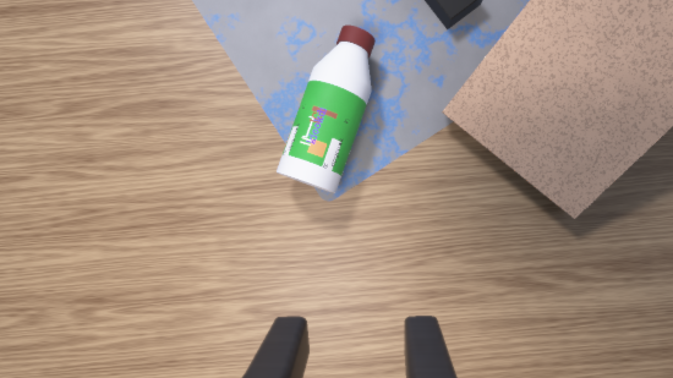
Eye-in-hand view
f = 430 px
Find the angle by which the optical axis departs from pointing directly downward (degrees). 7°
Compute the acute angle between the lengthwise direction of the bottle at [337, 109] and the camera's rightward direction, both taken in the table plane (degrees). 70°
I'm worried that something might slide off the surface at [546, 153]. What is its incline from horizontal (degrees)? 23°
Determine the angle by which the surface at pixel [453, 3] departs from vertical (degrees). 90°
